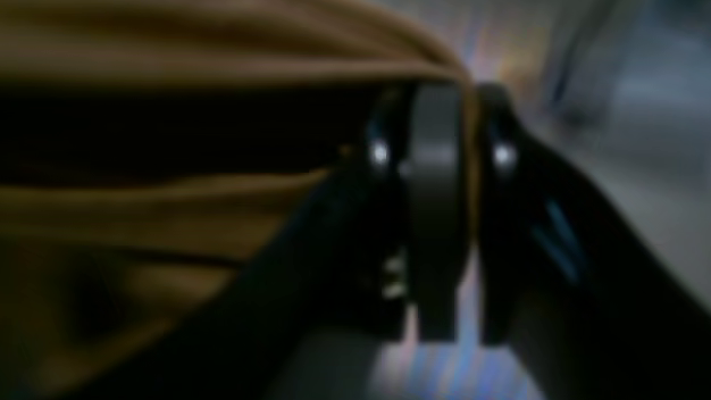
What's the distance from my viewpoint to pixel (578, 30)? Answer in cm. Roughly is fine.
54cm
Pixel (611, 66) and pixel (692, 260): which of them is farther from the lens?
pixel (611, 66)
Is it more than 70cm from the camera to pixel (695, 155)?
no
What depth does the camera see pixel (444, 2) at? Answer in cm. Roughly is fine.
53cm
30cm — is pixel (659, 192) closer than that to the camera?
no
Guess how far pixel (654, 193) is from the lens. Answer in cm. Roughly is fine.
47cm
